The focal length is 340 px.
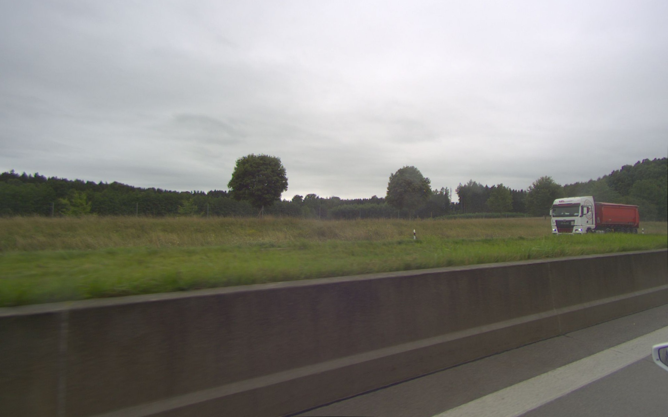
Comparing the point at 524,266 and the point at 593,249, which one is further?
the point at 593,249

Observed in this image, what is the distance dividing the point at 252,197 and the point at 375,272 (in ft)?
115

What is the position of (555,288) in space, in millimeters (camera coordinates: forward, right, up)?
(4541, 2900, -986)

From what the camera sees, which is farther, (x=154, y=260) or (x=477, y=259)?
(x=477, y=259)

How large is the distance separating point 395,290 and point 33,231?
979 inches

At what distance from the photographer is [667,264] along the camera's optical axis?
6.66 meters

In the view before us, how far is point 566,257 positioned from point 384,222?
3056 centimetres

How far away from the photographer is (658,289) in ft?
20.0

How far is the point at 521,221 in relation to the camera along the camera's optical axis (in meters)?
48.0

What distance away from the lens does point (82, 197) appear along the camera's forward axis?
3452 cm

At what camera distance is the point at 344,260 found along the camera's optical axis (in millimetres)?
4046

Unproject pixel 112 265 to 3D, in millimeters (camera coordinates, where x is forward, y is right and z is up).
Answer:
(3671, -2398, -560)

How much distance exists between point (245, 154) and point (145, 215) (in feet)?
50.8

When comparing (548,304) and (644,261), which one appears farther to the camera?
(644,261)

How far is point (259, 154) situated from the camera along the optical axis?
40.1 metres

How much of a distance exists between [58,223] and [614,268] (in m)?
27.6

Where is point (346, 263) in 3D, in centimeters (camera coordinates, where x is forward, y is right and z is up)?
(388, 11, -57)

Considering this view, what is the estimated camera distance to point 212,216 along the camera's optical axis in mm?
27812

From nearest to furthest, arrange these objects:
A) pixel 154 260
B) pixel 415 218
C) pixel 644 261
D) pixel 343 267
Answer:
pixel 343 267
pixel 154 260
pixel 644 261
pixel 415 218

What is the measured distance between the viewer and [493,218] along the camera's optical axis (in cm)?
4535

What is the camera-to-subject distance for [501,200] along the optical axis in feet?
213

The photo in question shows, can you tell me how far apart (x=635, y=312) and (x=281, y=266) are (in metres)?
5.67

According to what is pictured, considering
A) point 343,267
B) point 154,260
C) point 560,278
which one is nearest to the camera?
point 343,267
